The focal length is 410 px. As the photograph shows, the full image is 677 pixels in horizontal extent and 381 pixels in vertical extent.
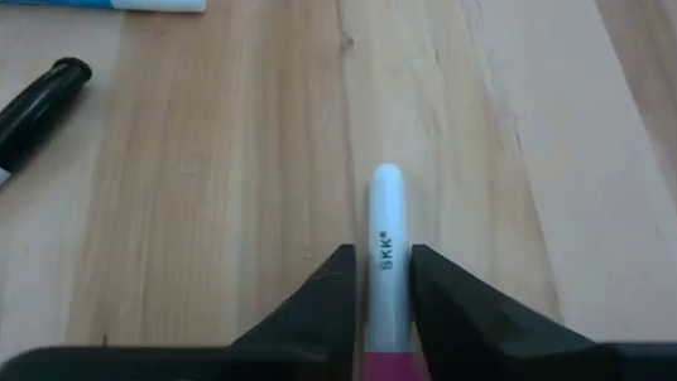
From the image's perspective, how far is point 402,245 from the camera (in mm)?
107

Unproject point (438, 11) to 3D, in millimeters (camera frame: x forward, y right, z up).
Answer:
(149, 37, 66)

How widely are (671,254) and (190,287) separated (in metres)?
0.14

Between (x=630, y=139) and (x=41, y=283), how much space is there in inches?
7.13

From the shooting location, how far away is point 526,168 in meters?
0.13

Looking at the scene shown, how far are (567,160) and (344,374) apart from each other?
0.10m

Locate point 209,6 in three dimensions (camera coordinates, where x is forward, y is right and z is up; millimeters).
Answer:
(147, -47, 66)

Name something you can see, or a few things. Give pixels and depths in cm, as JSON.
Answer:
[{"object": "pink-and-white marker", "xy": [383, 242], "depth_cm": 10.6}]

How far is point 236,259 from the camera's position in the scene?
0.11 m

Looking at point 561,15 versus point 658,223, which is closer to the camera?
point 658,223

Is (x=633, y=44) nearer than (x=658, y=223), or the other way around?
(x=658, y=223)

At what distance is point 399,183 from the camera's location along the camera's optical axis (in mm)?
117

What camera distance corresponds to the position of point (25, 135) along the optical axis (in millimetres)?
117

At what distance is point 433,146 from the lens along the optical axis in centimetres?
12.8

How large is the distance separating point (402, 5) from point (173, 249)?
0.377 feet

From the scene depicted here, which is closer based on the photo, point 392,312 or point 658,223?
point 392,312

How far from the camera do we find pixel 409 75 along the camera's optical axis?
0.14 m

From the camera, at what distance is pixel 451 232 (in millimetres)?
118
